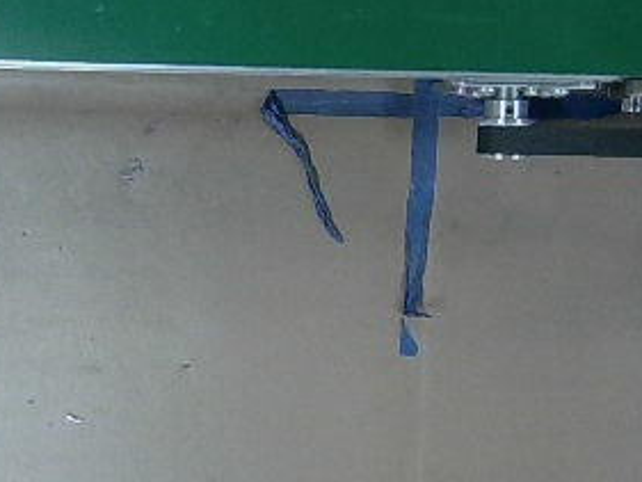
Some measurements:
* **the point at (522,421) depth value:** 440 millimetres.
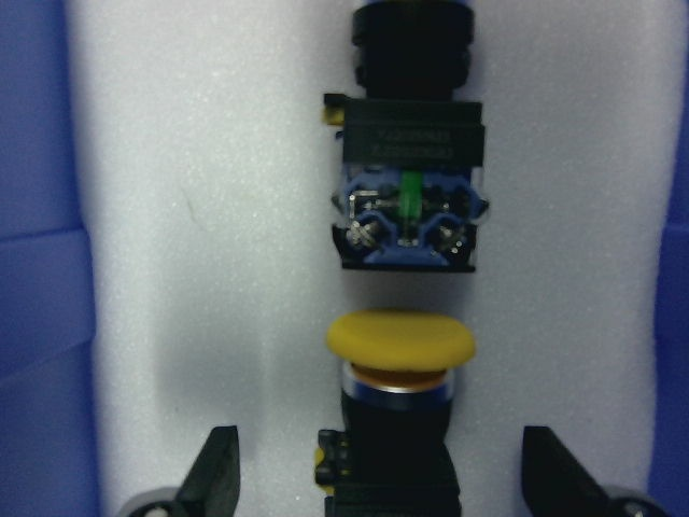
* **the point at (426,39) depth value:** 133 millimetres.
